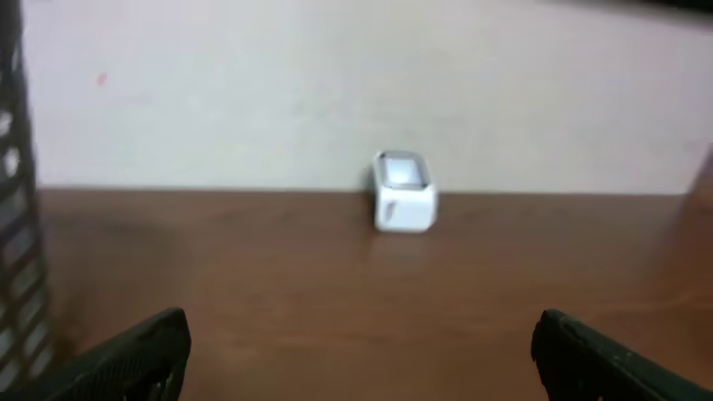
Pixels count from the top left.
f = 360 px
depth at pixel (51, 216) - 18.9 in
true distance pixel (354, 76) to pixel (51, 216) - 18.7 in
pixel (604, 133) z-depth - 29.6 in
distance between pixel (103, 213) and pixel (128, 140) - 4.7 in
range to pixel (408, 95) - 24.3 in
